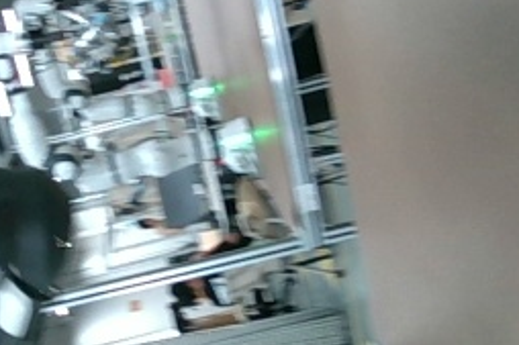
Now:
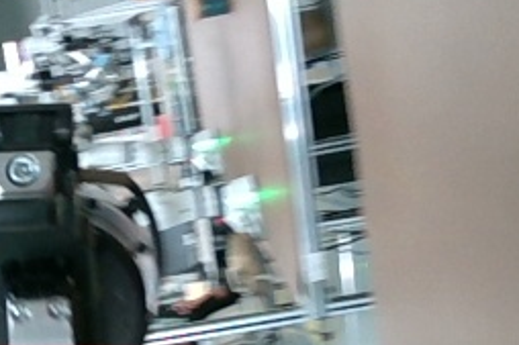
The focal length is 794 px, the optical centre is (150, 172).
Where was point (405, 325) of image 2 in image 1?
[381, 237]
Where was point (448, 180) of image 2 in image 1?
[401, 92]
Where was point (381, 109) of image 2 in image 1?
[342, 33]
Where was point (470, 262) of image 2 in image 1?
[424, 166]
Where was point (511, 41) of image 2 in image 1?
out of view
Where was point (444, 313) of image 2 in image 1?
[409, 219]
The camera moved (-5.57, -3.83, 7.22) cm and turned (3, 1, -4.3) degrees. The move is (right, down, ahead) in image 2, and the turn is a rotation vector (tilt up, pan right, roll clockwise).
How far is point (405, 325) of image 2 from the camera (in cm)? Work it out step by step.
Same point in image 1: (381, 237)
Lens distortion: small
With the camera's turn undone = (381, 237) rotated by (-3, -1, 4.3) degrees = (360, 295)
Parallax in x = 360 - 405 = -45 px
Pixels from centre = 360 - 150 = 210 px
Depth = (focal length × move right - pixels from centre × move ahead) / parallax = (794 × (-5.57) - 210 × 7.22) / (-45) = (-4422.58 - 1516.2) / (-45) = -5938.78 / (-45) = 132.0 cm
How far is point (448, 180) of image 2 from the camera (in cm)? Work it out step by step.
Same point in image 1: (401, 92)
Lens distortion: small
With the camera's turn undone = (401, 92) rotated by (-3, -1, 4.3) degrees = (389, 152)
Parallax in x = 389 - 448 = -59 px
Pixels from centre = 389 - 150 = 239 px
Depth = (focal length × move right - pixels from centre × move ahead) / parallax = (794 × (-5.57) - 239 × 7.22) / (-59) = (-4422.58 - 1725.58) / (-59) = -6148.16 / (-59) = 104.2 cm
